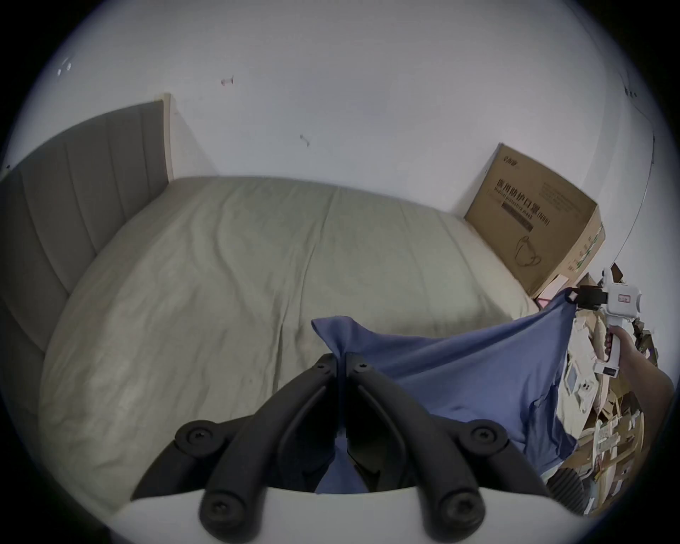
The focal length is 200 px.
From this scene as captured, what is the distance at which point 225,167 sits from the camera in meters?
0.672

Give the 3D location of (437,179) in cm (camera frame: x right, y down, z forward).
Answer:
(47.2, -45.4, 83.3)

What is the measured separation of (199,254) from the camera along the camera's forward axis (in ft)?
1.184

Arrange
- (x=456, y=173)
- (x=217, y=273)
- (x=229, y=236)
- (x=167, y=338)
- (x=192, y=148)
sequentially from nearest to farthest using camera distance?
1. (x=167, y=338)
2. (x=217, y=273)
3. (x=229, y=236)
4. (x=192, y=148)
5. (x=456, y=173)

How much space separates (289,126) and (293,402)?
829 mm

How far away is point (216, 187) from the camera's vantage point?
60.1 centimetres

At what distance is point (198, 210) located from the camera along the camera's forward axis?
475 millimetres

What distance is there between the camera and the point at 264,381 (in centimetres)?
23.5

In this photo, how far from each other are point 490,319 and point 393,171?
698mm

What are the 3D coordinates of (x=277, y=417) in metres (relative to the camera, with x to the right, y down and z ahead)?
(-0.021, 0.049, 0.054)

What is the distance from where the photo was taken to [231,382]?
219 mm

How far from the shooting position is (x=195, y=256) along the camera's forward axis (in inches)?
13.99

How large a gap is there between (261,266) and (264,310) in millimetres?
105

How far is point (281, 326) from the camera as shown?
301 mm

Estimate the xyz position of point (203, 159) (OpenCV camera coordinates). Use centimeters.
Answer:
(-56.4, -47.1, 62.1)

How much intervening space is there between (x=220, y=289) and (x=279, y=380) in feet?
0.632

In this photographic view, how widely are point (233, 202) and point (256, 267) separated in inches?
12.11

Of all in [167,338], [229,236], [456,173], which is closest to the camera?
[167,338]

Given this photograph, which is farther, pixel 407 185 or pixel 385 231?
pixel 407 185

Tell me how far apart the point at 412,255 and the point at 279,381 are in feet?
1.488

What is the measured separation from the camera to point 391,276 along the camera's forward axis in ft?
1.474

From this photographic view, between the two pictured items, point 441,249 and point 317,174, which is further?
point 317,174
